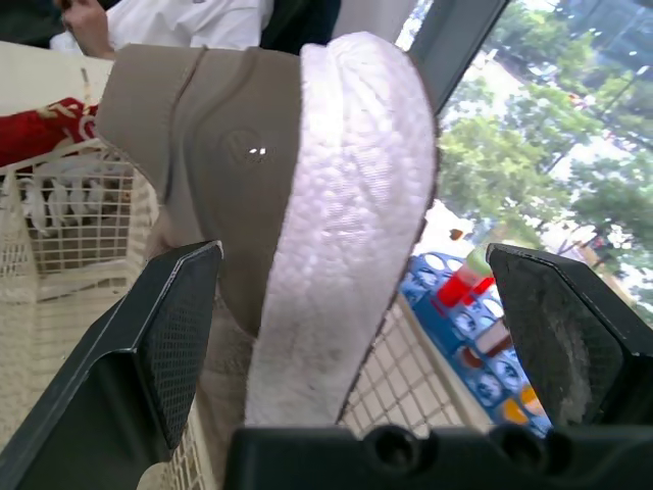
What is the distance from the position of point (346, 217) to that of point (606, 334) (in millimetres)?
58

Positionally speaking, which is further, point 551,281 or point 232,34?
point 232,34

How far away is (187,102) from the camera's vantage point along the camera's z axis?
119 millimetres

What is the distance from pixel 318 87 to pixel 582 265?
7.4 centimetres

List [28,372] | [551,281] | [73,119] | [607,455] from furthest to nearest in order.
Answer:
[73,119] > [28,372] > [551,281] > [607,455]

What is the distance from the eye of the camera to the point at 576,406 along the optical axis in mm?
70

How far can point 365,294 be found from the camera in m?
0.104

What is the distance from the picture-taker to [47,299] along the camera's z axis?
1.061 ft

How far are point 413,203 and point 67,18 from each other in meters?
0.992

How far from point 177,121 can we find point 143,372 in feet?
0.269

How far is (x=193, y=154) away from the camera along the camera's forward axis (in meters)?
0.115

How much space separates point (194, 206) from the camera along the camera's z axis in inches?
4.54

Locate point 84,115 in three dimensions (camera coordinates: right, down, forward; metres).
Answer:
(-0.252, -0.133, 0.404)

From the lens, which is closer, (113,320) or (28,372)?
(113,320)

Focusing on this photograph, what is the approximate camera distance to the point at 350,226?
0.099 meters

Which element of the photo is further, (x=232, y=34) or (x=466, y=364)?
(x=232, y=34)

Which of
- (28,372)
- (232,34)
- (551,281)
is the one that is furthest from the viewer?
(232,34)

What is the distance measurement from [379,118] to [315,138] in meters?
0.017

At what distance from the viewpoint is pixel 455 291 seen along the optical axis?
0.464m

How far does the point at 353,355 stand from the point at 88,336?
6.6cm

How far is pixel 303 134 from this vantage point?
9.9 centimetres

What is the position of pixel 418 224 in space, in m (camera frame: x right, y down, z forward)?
(0.023, -0.006, 0.104)

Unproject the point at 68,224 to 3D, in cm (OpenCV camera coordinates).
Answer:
(-21.1, -1.7, 31.8)
